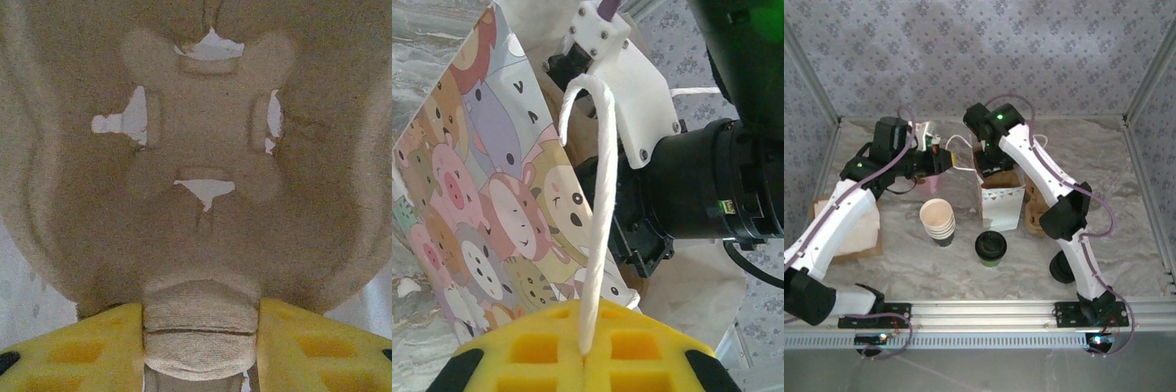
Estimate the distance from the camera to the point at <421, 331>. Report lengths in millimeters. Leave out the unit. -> 316
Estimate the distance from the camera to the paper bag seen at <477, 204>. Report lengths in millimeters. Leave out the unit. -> 178
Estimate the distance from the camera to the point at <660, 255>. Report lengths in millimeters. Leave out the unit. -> 171
